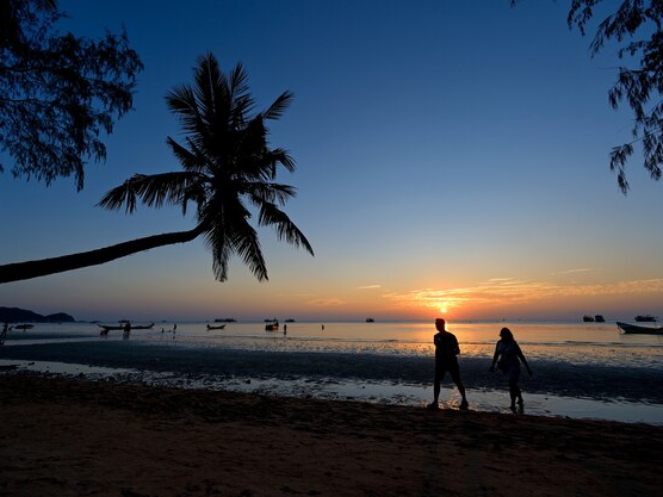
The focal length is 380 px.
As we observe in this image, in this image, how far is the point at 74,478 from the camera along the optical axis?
4653mm

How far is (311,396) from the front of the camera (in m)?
15.4

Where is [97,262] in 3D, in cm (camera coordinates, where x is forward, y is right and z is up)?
(485, -304, -18)

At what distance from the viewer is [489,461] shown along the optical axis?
632 centimetres

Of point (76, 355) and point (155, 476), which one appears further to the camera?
point (76, 355)

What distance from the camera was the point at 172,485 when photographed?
465 cm

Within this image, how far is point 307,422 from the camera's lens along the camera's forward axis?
8.98 meters

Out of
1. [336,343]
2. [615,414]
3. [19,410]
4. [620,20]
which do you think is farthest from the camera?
[336,343]

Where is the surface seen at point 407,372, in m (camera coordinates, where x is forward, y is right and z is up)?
(23.65, 4.63, -7.62)

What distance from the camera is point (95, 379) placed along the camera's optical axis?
1900 centimetres

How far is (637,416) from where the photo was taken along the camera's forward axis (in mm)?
13015

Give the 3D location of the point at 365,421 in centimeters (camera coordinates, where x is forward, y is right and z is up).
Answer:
(927, 81, -418)

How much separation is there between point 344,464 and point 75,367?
25896 mm

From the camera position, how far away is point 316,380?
20.1 metres

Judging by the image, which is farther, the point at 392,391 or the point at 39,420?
the point at 392,391

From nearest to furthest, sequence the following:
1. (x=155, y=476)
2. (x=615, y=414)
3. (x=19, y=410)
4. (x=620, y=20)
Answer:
(x=155, y=476) → (x=620, y=20) → (x=19, y=410) → (x=615, y=414)

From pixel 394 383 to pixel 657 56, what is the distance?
646 inches

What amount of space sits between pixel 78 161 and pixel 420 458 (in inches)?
291

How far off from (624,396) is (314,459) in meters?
16.9

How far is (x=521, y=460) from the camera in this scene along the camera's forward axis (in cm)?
647

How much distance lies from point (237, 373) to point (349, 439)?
16623mm

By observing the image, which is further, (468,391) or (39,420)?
(468,391)

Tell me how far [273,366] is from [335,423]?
1860 cm
